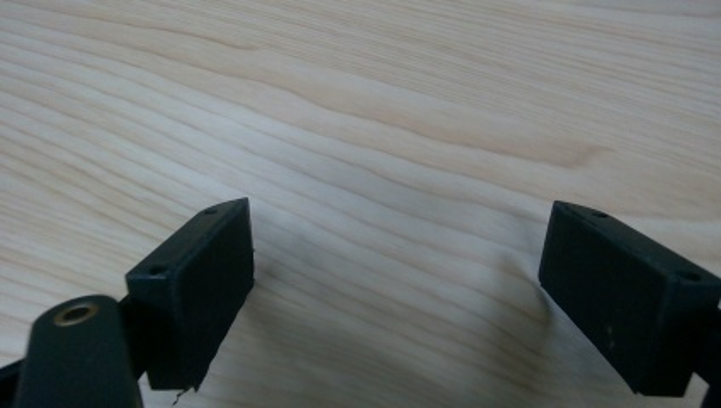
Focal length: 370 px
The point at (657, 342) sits six centimetres from the camera.
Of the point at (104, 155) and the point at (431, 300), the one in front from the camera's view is the point at (431, 300).
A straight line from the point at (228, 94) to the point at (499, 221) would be ten centimetres long.
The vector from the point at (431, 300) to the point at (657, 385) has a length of five centimetres.
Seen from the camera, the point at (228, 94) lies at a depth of fourteen centimetres.
